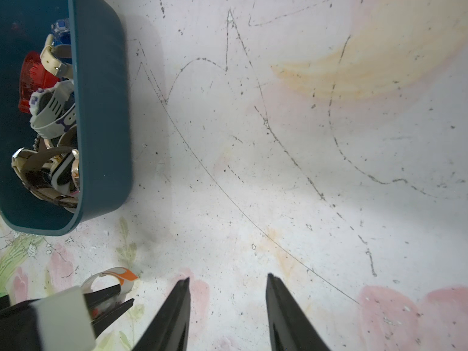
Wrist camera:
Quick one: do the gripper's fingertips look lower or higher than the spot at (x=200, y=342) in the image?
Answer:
Higher
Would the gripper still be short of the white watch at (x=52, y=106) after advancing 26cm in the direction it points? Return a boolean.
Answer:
False
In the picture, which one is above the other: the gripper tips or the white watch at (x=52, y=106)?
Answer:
The white watch at (x=52, y=106)
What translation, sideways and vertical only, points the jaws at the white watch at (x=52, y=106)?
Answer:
Left: 18.2cm; up: 5.2cm
